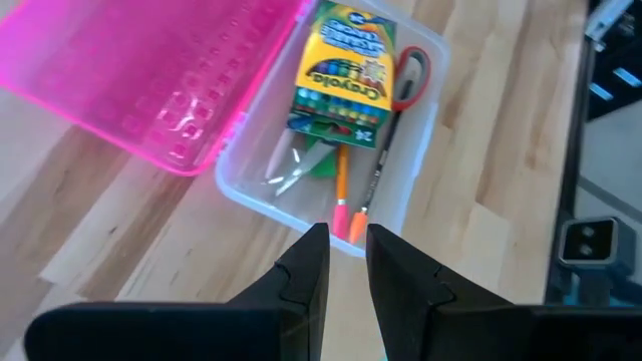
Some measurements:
Q1. How far is the pink lid from the tool's pointing line, up or down, in the wrist camera image?
A1. Up 54 millimetres

Q2. From where this photo was taken, how far away is the pink lid?
A2. 243 millimetres

Q3. whats the distance gripper tips -> the green eraser
A3. 152 millimetres

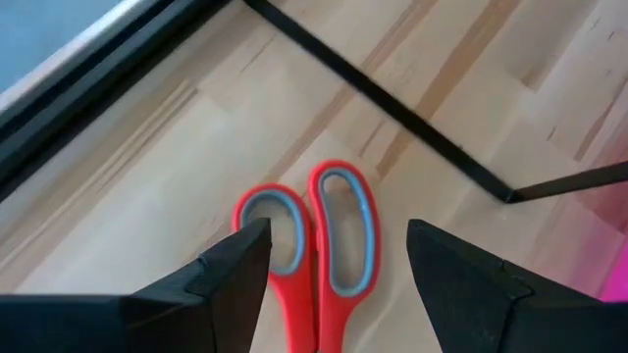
Q4. How far is the red-handled scissors from the tool's pointing line, up or down, in the wrist camera image?
A4. Down 68 millimetres

Q5. From where this photo was taken, how far away is the red-handled scissors?
A5. 152 millimetres

